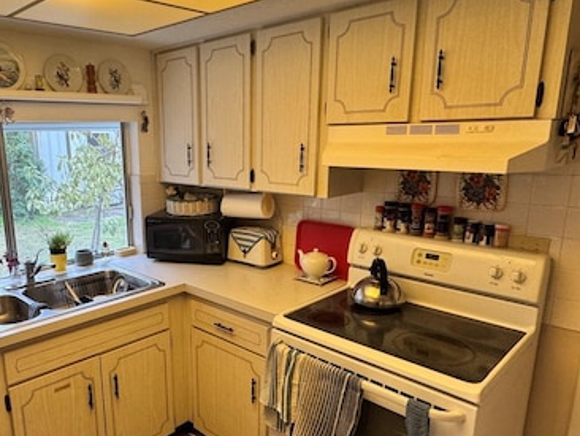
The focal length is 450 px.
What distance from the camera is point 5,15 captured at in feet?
5.62

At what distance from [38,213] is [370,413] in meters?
1.94

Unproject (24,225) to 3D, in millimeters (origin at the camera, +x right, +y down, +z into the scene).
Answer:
(-1457, 42, 2248)

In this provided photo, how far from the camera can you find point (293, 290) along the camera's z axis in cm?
213

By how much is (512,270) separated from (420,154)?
55 cm

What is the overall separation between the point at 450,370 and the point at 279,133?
1.22 metres

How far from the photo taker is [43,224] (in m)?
2.33

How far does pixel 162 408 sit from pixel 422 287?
1.38 m

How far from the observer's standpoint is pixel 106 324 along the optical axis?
189 centimetres

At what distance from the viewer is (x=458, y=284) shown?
6.25ft

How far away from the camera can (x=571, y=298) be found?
1.82 meters

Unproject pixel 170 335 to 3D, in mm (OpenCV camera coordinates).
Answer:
(-615, 599, 2193)

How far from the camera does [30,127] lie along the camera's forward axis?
2.21 m

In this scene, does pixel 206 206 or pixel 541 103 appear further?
pixel 206 206

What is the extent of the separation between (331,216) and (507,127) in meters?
0.95

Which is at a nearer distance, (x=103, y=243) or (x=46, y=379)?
(x=46, y=379)

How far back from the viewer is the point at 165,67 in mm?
2564

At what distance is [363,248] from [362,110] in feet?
1.98

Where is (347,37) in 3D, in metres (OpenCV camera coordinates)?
(0.21, -0.71, 1.91)

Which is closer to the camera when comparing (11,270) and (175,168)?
(11,270)

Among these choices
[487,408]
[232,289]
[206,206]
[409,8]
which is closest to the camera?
[487,408]

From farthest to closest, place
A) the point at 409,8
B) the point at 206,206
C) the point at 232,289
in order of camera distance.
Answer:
the point at 206,206
the point at 232,289
the point at 409,8

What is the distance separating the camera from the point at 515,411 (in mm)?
1764
